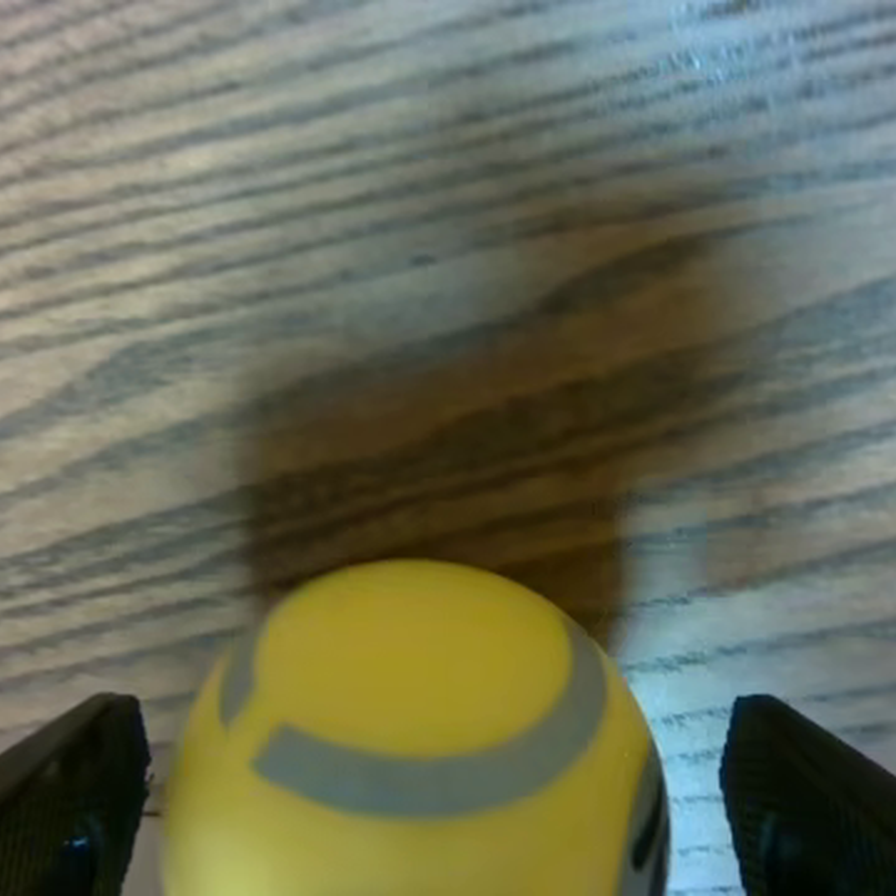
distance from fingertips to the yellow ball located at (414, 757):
1.9 cm
